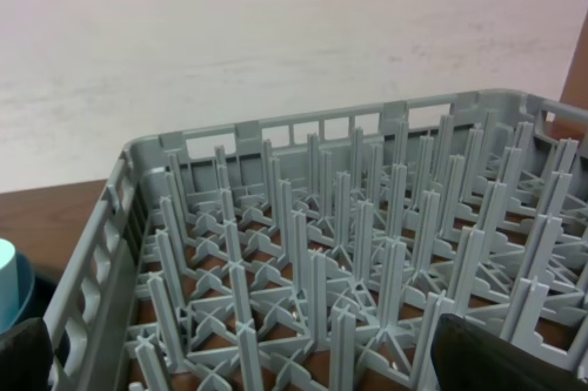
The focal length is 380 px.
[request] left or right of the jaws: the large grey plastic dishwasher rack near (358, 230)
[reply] right
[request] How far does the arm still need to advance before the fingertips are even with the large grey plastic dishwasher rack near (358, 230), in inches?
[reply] 8.4 inches
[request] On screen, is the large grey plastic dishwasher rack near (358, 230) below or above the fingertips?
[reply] above
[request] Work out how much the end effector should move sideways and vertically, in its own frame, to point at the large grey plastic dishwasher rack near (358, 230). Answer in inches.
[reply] 3.9 inches right and 3.1 inches down
